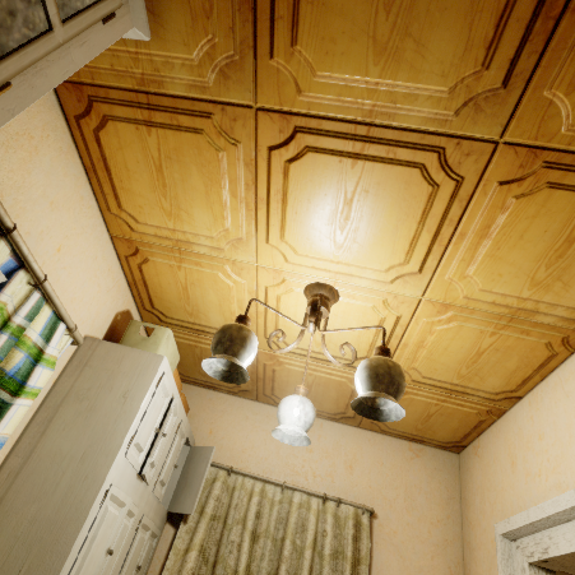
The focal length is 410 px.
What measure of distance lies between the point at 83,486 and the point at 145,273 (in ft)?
3.78

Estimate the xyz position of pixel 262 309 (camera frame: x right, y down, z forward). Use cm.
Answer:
(-16, 13, 239)

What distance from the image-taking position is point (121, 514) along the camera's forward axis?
1.89m

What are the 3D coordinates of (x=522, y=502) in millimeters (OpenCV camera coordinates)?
(1232, 1137, 2255)

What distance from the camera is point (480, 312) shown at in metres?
2.01

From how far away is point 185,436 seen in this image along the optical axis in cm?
278

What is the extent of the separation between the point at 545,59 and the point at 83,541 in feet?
7.61

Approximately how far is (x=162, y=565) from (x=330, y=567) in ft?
3.55

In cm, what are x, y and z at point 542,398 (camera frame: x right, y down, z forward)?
(135, 59, 227)

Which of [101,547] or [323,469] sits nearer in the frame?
[101,547]

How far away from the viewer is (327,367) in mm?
2719

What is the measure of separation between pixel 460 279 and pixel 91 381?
72.2 inches

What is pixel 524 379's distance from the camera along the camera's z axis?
2.33 metres

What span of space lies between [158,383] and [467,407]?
6.32 ft

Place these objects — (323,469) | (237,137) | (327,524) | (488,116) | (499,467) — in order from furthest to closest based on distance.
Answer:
(323,469) > (327,524) > (499,467) > (237,137) > (488,116)

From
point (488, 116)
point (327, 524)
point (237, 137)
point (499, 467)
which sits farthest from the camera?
point (327, 524)

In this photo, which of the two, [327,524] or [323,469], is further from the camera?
[323,469]

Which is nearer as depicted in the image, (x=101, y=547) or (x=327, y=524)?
(x=101, y=547)

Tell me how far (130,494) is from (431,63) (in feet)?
7.36

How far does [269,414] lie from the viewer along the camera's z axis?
10.9 ft

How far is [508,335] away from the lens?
2.09 meters

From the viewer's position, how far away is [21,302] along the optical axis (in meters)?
1.55

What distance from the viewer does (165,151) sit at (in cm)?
169
